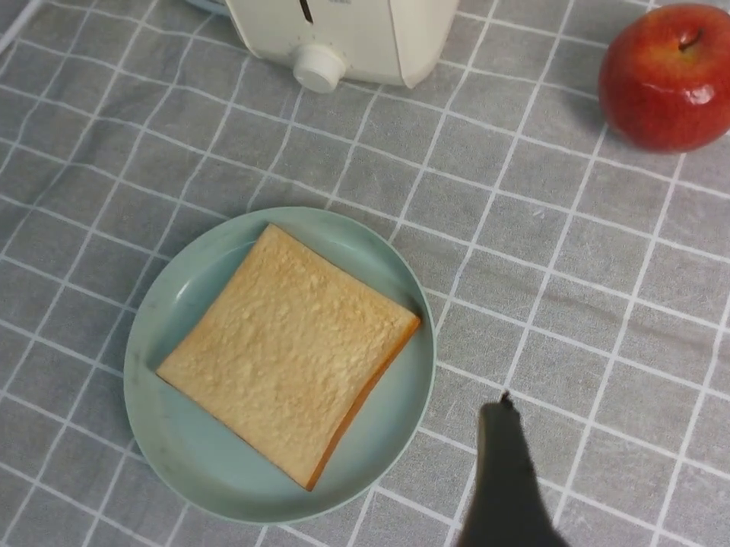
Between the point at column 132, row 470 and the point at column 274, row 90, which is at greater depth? point at column 274, row 90
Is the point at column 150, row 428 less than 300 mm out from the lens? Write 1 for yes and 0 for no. 0
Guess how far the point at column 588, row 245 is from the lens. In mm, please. 412
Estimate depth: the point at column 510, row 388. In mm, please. 393
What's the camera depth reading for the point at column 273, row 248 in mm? 413
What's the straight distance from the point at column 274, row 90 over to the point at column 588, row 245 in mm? 235
